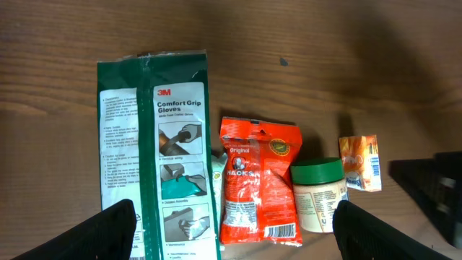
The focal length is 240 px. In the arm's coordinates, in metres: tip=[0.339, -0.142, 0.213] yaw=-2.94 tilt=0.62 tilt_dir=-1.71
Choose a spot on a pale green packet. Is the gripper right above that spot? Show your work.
Pale green packet: pixel (219, 162)
Where the gripper would land: (195, 178)
Gap right in the picture ≈ 0.030 m
Gap up in the picture ≈ 0.017 m
Picture right, in the arm's axes = (cos(yaw), sin(yaw)) = (cos(-2.94), sin(-2.94)) = (-0.980, -0.200)
Picture up, in the arm's axes = (-sin(yaw), cos(yaw)) = (0.200, -0.980)
Move = gap right × picture right + gap up × picture up = 0.030 × (-0.980, -0.200) + 0.017 × (0.200, -0.980) = (-0.026, -0.023) m
New position = tip + move = (0.339, -0.142) + (-0.026, -0.023) = (0.313, -0.165) m
Length of the move = √((-0.026)² + (-0.023)²) = 0.035 m
Lined up (within 0.02 m)? 0.035 ≥ 0.02, so no
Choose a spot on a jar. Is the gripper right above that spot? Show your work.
Jar: pixel (318, 175)
Where the gripper would land: (195, 178)
Gap right in the picture ≈ 0.145 m
Gap up in the picture ≈ 0.004 m
Picture right, in the arm's axes = (cos(yaw), sin(yaw)) = (cos(-2.94), sin(-2.94)) = (-0.980, -0.200)
Picture up, in the arm's axes = (-sin(yaw), cos(yaw)) = (0.200, -0.980)
Move = gap right × picture right + gap up × picture up = 0.145 × (-0.980, -0.200) + 0.004 × (0.200, -0.980) = (-0.141, -0.033) m
New position = tip + move = (0.339, -0.142) + (-0.141, -0.033) = (0.198, -0.175) m
Length of the move = √((-0.141)² + (-0.033)²) = 0.145 m
Lined up (within 0.02 m)? 0.145 ≥ 0.02, so no
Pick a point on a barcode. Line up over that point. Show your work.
Barcode: pixel (284, 230)
Where the gripper would land: (195, 178)
Gap right in the picture ≈ 0.116 m
Gap up in the picture ≈ -0.068 m
Picture right, in the arm's axes = (cos(yaw), sin(yaw)) = (cos(-2.94), sin(-2.94)) = (-0.980, -0.200)
Picture up, in the arm's axes = (-sin(yaw), cos(yaw)) = (0.200, -0.980)
Move = gap right × picture right + gap up × picture up = 0.116 × (-0.980, -0.200) + (-0.068) × (0.200, -0.980) = (-0.127, 0.043) m
New position = tip + move = (0.339, -0.142) + (-0.127, 0.043) = (0.212, -0.099) m
Length of the move = √((-0.127)² + 0.043²) = 0.134 m
Lined up before moving (within 0.02 m)? 0.134 ≥ 0.02, so no
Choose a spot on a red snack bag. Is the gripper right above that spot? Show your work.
Red snack bag: pixel (262, 144)
Where the gripper would land: (195, 178)
Gap right in the picture ≈ 0.085 m
Gap up in the picture ≈ 0.042 m
Picture right, in the arm's axes = (cos(yaw), sin(yaw)) = (cos(-2.94), sin(-2.94)) = (-0.980, -0.200)
Picture up, in the arm's axes = (-sin(yaw), cos(yaw)) = (0.200, -0.980)
Move = gap right × picture right + gap up × picture up = 0.085 × (-0.980, -0.200) + 0.042 × (0.200, -0.980) = (-0.075, -0.058) m
New position = tip + move = (0.339, -0.142) + (-0.075, -0.058) = (0.264, -0.200) m
Length of the move = √((-0.075)² + (-0.058)²) = 0.095 m
Lined up (within 0.02 m)? 0.095 ≥ 0.02, so no
